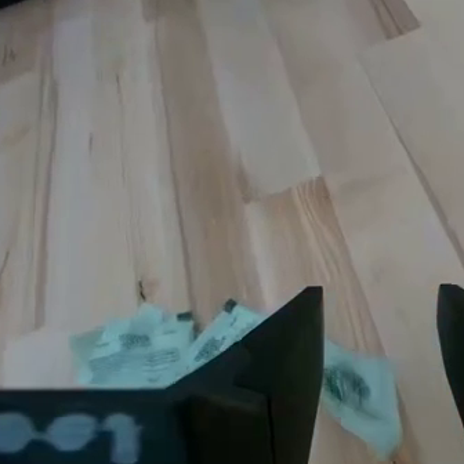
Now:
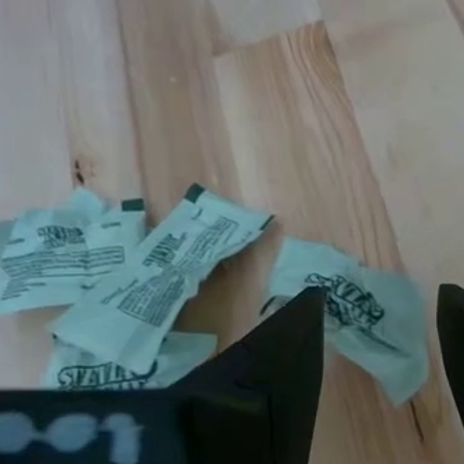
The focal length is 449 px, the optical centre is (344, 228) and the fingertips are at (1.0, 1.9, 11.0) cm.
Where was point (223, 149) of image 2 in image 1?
[250, 272]
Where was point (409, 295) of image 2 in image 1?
[388, 375]
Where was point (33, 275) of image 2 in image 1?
[113, 372]
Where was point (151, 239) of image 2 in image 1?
[199, 342]
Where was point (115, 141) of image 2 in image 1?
[170, 267]
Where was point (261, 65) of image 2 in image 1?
[279, 209]
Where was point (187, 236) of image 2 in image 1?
[226, 338]
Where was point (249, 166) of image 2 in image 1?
[270, 284]
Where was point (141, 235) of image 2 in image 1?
[191, 339]
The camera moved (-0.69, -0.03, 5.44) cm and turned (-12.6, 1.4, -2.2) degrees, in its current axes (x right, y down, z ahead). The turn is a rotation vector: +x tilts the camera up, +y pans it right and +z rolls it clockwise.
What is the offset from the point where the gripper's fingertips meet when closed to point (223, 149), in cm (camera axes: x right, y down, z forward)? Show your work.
Match in image 1: (250, 272)
Lens distortion: small
Without the rotation = (250, 272) rotated by (12.6, -1.4, 2.2) degrees = (238, 169)
Shift in y = 169 - 149 = 20 px
Pixels from centre = 169 - 228 = -59 px
Depth = (focal length * move down - pixels from centre * move ahead) / shift = (449 * (-0.03) - (-59) * 5.44) / 20 = (-13.47 - (-320.96)) / 20 = 307.49 / 20 = 15.4 cm
Right of the camera = (x - centre x) * depth / focal length = (223 - 344) * 15.4 / 449 = -4.2 cm
Down from the camera = (y - centre y) * depth / focal length = (149 - 228) * 15.4 / 449 = -2.7 cm
From the fingertips = (right, down, depth) - fingertips = (-4.2, -2.7, 15.4) - (1.0, 1.9, 11.0) = (-5.2, -4.6, 4.4) cm
Between the fingers? no
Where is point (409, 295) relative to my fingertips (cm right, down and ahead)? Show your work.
Match in image 1: (388, 375)
Lens distortion: small
Without the rotation = (388, 375) rotated by (12.6, -1.4, 2.2) degrees = (372, 273)
Shift in x = 372 - 409 = -37 px
Pixels from centre = 372 - 344 = 28 px
Depth = (focal length * move right - pixels from centre * move ahead) / shift = (449 * (-0.69) - 28 * 5.44) / (-37) = (-309.81 - 152.32) / (-37) = -462.13 / (-37) = 12.5 cm
Right of the camera = (x - centre x) * depth / focal length = (409 - 344) * 12.5 / 449 = 1.8 cm
Down from the camera = (y - centre y) * depth / focal length = (295 - 228) * 12.5 / 449 = 1.9 cm
From the fingertips = (right, down, depth) - fingertips = (1.8, 1.9, 12.5) - (1.0, 1.9, 11.0) = (0.8, 0.0, 1.5) cm
Between the fingers? maybe
